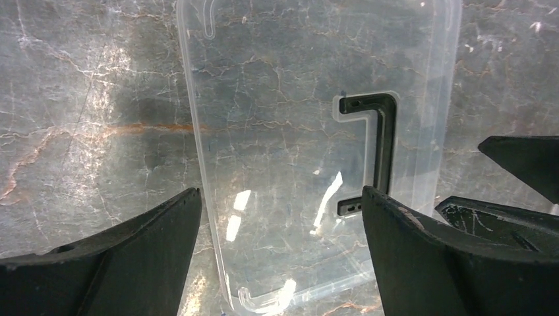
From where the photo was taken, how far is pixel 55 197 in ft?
0.488

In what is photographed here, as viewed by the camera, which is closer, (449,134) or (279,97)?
(279,97)

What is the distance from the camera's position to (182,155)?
16.5cm

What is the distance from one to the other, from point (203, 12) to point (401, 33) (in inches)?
5.07

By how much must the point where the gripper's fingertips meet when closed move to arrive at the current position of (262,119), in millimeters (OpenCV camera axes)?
(-12, -43, 26)

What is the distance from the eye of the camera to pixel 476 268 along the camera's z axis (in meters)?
0.061

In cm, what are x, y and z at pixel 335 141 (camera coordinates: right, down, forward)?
(3.6, -1.2, 19.8)

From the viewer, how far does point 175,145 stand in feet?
0.531

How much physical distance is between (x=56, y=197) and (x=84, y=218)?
0.018 metres

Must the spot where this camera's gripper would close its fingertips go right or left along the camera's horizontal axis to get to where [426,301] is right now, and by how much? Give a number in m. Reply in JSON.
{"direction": "right", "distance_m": 0.044}

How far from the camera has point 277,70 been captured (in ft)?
0.553

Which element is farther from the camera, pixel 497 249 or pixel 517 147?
pixel 517 147

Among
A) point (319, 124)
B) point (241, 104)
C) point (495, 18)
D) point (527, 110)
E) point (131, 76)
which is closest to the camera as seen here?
point (131, 76)

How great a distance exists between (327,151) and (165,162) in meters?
0.105

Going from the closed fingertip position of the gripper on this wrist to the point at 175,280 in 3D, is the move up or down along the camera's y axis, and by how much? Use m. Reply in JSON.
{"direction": "down", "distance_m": 0.030}

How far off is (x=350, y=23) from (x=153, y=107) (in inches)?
4.98

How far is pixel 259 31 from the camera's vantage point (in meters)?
0.158

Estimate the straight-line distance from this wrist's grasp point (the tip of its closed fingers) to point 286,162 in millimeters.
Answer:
44

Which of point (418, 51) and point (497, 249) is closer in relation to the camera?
point (497, 249)

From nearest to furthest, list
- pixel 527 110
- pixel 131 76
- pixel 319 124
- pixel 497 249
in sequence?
pixel 497 249 < pixel 131 76 < pixel 319 124 < pixel 527 110

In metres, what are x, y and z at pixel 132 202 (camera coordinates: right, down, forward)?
(-0.087, 0.025, 0.163)

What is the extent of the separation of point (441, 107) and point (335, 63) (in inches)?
4.06

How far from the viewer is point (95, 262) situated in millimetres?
66

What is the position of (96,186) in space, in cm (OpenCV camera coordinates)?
(-10.2, 1.5, 15.4)

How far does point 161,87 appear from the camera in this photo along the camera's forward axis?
0.150 m

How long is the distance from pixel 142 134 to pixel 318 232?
0.140 m

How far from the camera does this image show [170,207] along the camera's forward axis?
11.3cm
